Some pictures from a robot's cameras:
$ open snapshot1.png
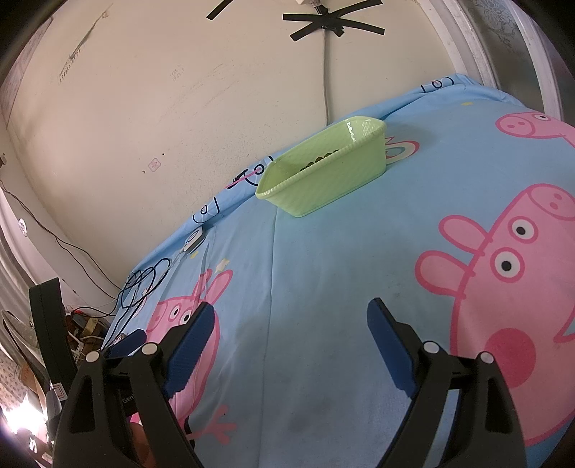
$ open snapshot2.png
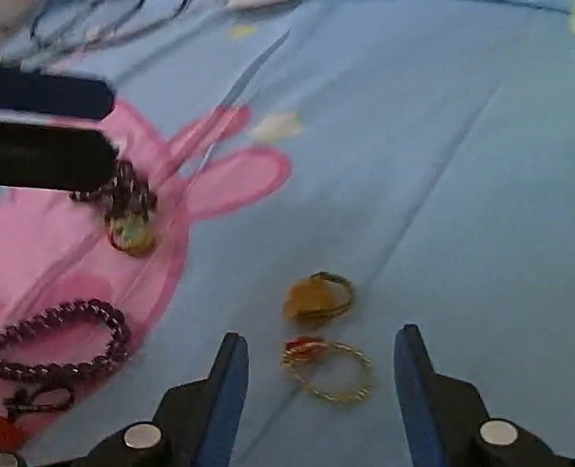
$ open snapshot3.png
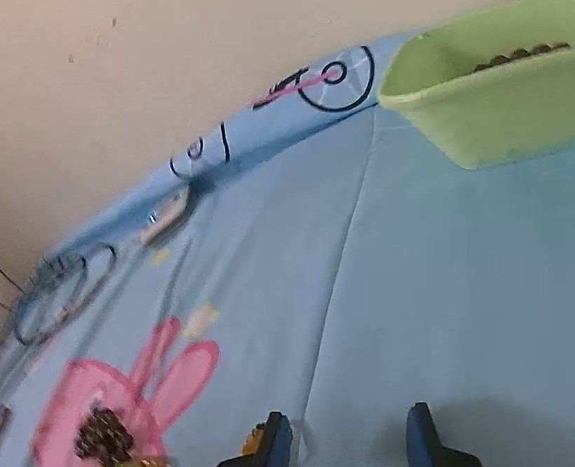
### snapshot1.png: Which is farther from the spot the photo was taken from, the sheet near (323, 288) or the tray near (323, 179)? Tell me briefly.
the tray

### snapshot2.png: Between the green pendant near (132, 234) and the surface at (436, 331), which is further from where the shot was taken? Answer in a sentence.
That would be the green pendant near (132, 234).

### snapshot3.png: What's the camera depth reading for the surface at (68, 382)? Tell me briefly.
311 millimetres, roughly.

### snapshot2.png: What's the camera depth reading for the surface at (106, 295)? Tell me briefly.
About 201 millimetres.

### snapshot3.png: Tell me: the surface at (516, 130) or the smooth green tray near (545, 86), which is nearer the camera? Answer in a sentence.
The smooth green tray near (545, 86) sits closer.

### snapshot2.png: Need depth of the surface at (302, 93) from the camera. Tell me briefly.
Close to 279 millimetres.

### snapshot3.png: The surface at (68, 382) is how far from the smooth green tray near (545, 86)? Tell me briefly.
Just about 379 millimetres.

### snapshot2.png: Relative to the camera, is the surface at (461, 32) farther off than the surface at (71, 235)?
Yes

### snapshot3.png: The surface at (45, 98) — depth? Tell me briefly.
464 millimetres.

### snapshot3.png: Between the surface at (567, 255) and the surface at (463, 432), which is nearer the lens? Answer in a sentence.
That's the surface at (463, 432).

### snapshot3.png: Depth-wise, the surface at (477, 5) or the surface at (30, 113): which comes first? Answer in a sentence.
That would be the surface at (477, 5).

